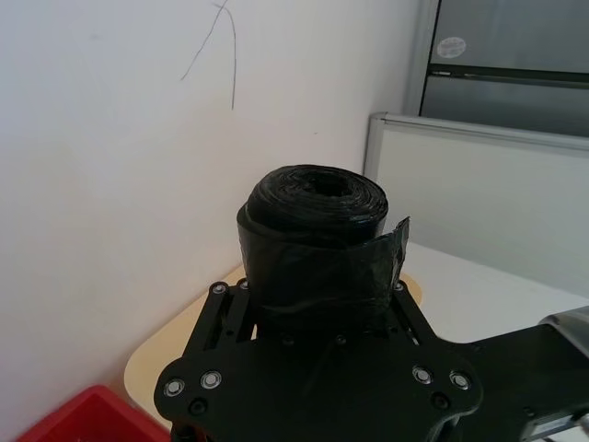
Input: Please tell me the depth of the point at (504,149) as seen from the camera.
Output: approximately 68.7 centimeters
Input: How much distance lies between the point at (90,85) and the point at (504,149), point to point?
Output: approximately 69.4 centimeters
Input: Camera-to-point at (90,85) range?
Output: approximately 28.5 centimeters
